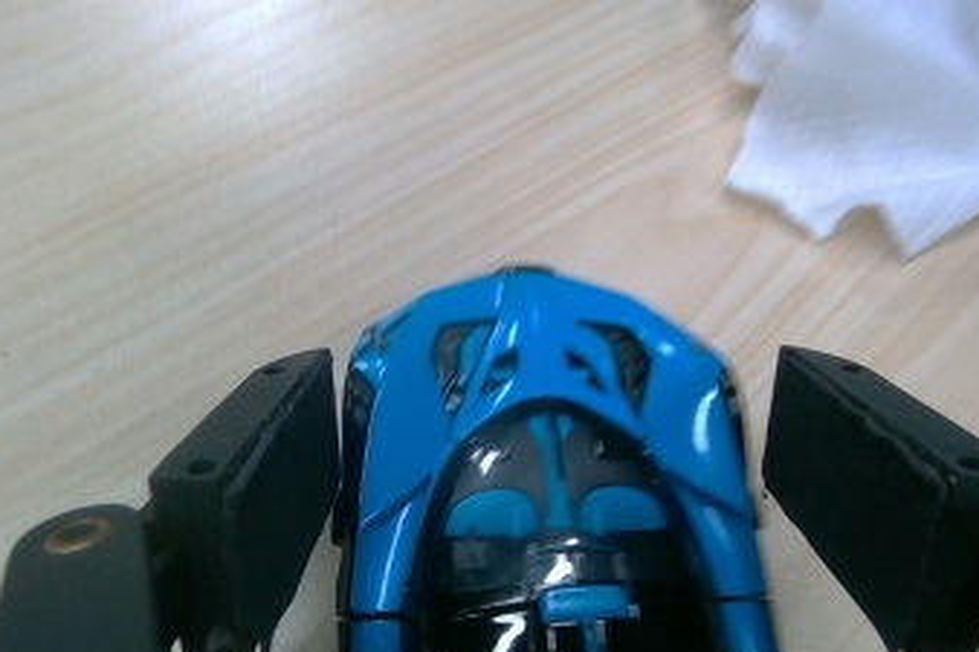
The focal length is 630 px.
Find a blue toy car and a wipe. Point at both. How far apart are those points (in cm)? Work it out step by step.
Blue toy car: at (545, 525), depth ≈ 8.1 cm
Wipe: at (928, 117), depth ≈ 15.5 cm
Offset across the image ≈ 13.0 cm
Depth offset = 15.5 - 8.1 = 7.4 cm
Distance = √(offset across the image² + depth offset²) = √(13.0² + 7.4²) = 15.0 cm
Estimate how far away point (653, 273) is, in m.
0.144
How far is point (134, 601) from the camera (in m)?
0.054
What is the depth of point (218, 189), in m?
0.141
